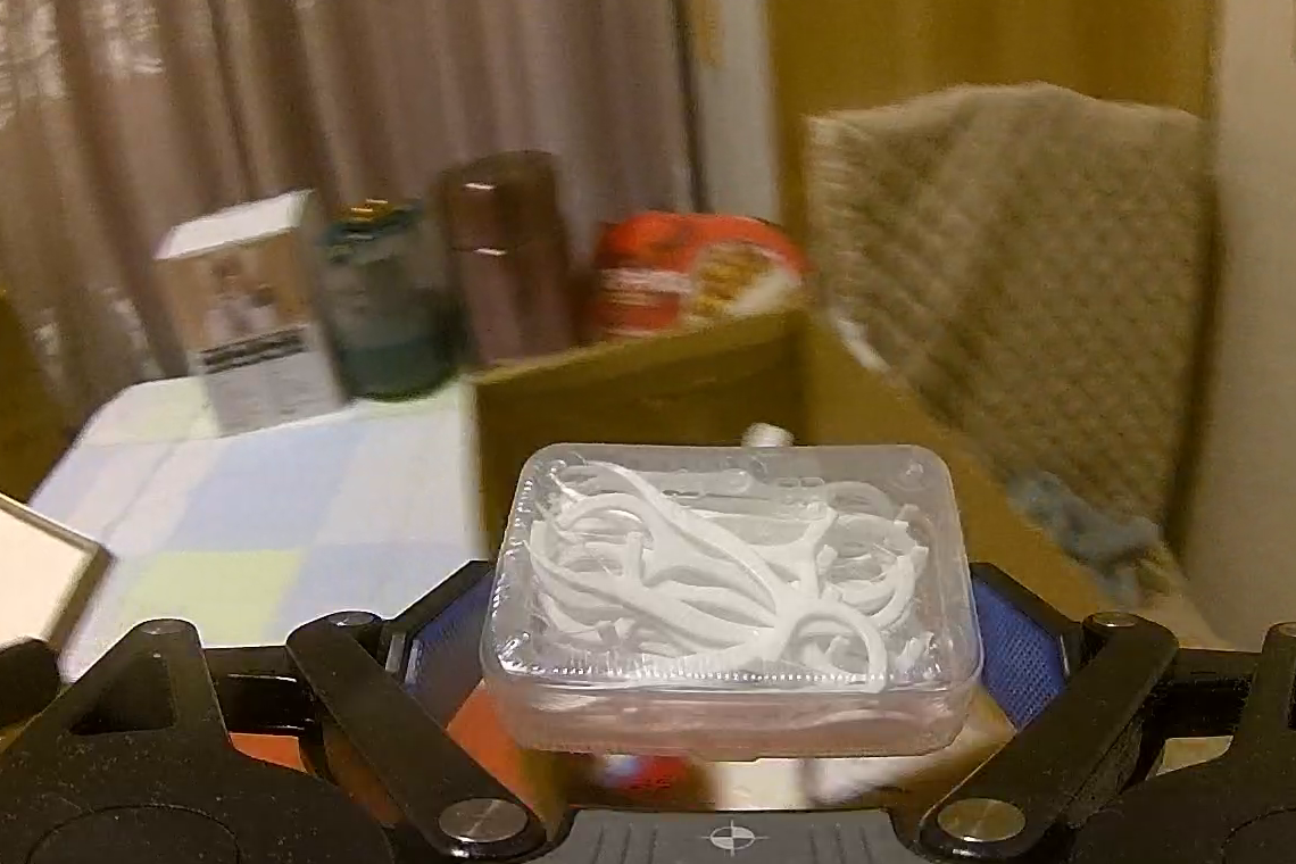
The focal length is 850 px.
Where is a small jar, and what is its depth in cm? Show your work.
Pixel: (508, 239)
Edges: (454, 266), (567, 247)
Apparent span = sqrt((567 - 454)^2 + (266 - 247)^2) = 115 px
True span ≈ 9.7 cm
Distance from the camera = focal length * true span / apparent span = 850 * 9.7 / 115 = 71.7 cm
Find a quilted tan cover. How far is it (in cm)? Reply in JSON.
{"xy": [1014, 244], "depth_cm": 78.0}
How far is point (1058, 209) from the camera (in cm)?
77.1
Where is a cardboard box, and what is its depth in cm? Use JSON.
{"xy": [237, 270], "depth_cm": 63.9}
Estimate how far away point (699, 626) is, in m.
0.117
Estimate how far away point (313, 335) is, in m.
0.690
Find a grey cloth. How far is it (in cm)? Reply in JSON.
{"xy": [1108, 541], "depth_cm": 78.3}
